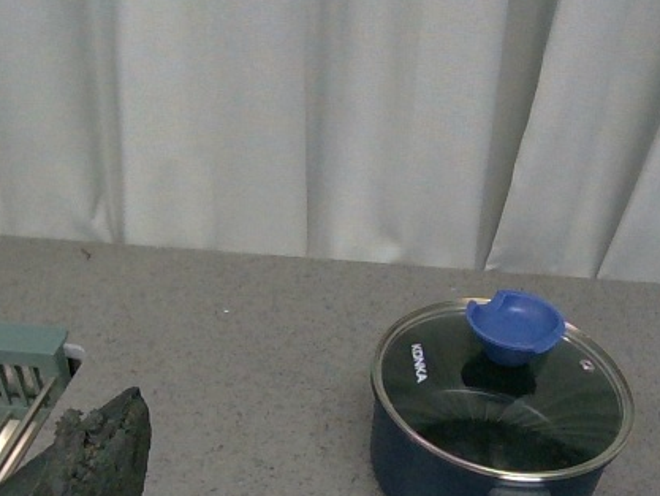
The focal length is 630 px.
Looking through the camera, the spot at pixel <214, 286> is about 647 millimetres away.
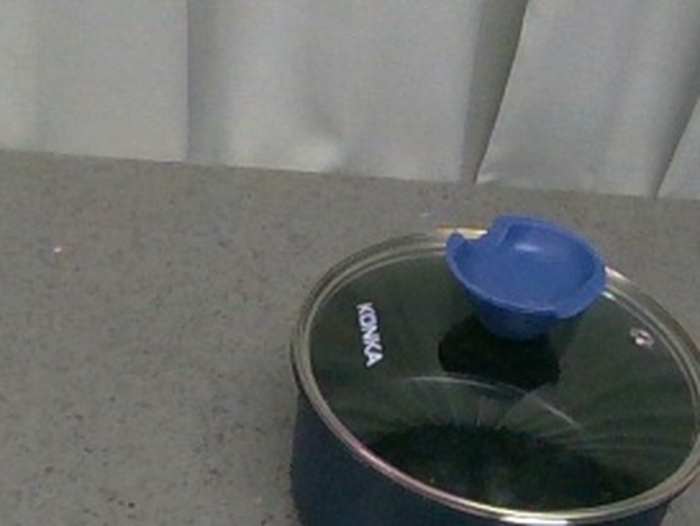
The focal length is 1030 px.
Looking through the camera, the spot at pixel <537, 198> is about 707 millimetres away.
